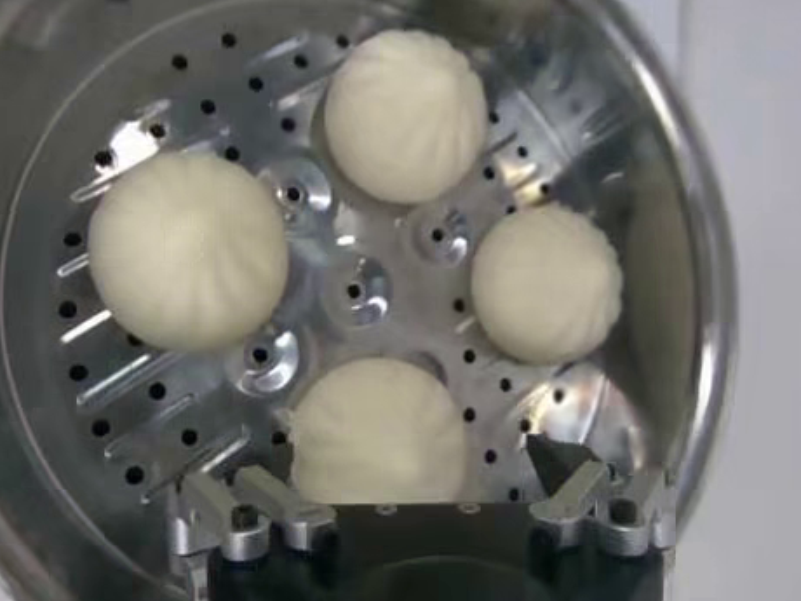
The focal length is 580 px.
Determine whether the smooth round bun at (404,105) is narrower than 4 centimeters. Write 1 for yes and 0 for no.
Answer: 0
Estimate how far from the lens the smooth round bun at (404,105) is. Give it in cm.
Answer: 23.1 centimeters
